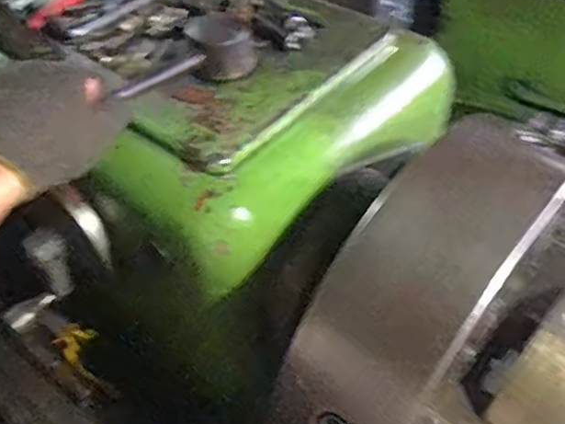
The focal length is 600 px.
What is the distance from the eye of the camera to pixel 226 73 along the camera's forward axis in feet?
1.924

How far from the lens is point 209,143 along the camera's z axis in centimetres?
53.2

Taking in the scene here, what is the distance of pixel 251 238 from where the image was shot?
0.520 meters

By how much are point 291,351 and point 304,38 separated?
339mm

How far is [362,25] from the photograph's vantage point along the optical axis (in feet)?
2.091

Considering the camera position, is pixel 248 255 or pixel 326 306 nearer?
pixel 326 306

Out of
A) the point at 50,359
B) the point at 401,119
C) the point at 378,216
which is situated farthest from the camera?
the point at 50,359

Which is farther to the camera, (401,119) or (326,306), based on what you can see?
(401,119)

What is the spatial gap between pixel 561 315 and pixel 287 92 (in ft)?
0.979

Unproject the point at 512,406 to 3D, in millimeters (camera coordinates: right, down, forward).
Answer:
(167, 142, 454)

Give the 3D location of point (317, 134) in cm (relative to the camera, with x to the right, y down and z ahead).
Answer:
(3.2, -7.3, 57.5)

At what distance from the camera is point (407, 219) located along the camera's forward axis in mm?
435

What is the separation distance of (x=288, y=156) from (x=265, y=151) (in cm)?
2.3

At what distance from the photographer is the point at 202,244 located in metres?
0.507

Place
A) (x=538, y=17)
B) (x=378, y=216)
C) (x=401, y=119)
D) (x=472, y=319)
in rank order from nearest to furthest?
1. (x=472, y=319)
2. (x=378, y=216)
3. (x=401, y=119)
4. (x=538, y=17)

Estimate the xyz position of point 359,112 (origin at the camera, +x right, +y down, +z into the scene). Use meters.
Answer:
(0.076, -0.100, 0.615)

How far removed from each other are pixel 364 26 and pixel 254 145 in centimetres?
20.1

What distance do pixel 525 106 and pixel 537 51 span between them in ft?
0.473

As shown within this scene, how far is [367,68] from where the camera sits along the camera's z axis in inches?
24.92

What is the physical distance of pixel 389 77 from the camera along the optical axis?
2.136 feet

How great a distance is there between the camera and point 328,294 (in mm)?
444

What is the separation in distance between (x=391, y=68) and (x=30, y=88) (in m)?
0.374
